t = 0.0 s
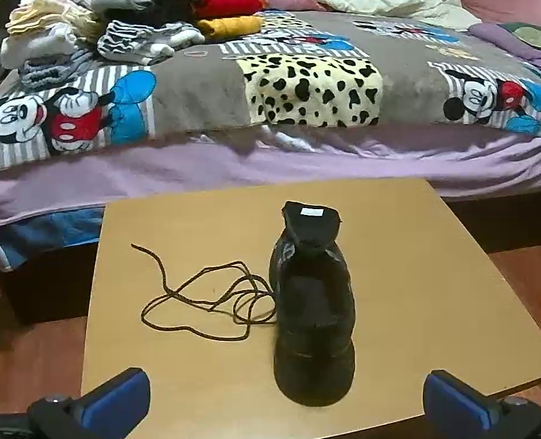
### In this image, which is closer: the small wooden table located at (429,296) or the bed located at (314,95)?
the small wooden table

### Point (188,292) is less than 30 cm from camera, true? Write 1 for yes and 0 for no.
0

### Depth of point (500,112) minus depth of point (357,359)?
44.6 cm

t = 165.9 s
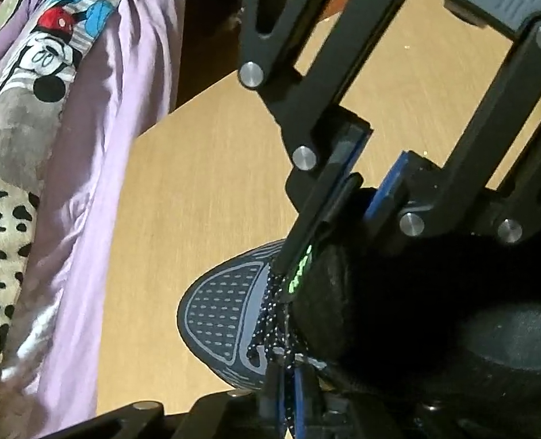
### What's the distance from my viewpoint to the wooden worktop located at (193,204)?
41.9 cm

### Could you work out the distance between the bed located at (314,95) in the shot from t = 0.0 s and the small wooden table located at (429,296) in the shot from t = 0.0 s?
45.5 cm

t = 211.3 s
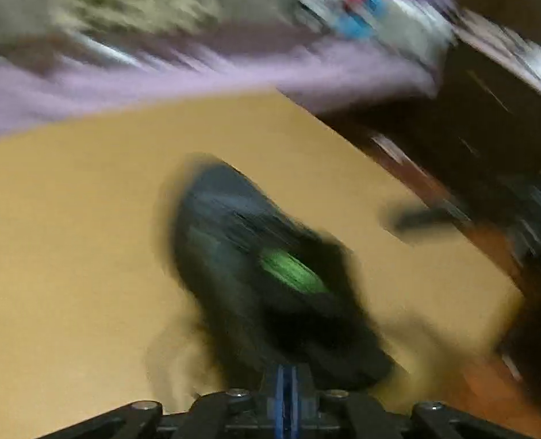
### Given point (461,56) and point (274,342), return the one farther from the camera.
point (461,56)

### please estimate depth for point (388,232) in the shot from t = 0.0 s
70.6 cm

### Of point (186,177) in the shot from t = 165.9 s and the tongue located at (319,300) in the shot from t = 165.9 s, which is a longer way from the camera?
point (186,177) in the shot from t = 165.9 s

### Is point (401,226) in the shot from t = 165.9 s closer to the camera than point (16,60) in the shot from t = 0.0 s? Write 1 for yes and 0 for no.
1

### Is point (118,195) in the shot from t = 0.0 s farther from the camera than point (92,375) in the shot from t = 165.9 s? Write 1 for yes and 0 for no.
1

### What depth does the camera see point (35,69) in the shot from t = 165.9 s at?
61.1 cm

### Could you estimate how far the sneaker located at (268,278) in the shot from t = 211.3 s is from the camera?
27.1 cm

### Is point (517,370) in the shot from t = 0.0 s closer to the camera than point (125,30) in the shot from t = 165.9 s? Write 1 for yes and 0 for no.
1

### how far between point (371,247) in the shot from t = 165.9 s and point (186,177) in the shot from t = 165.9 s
34.8 cm

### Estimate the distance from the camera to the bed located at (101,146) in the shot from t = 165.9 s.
66.2 cm

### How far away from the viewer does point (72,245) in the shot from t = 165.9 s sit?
55.4 cm

